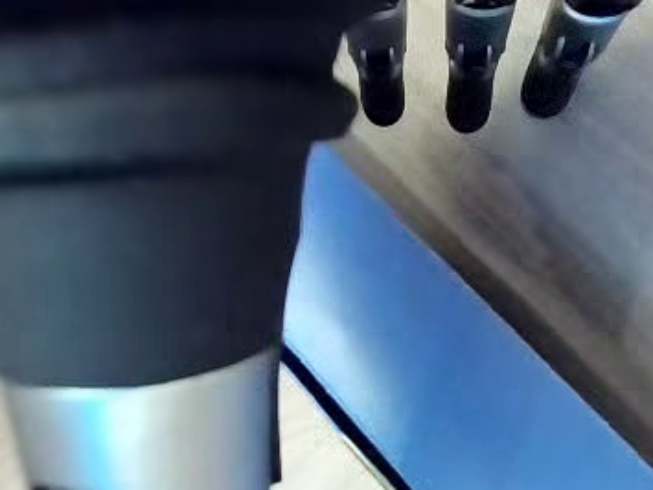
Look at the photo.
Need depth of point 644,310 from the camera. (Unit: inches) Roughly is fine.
It's about 6 inches away.
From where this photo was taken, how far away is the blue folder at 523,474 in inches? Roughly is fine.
Somewhere near 5 inches.
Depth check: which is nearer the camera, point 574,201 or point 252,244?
Closer: point 252,244
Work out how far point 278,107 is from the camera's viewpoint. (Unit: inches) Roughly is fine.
About 2 inches from the camera.
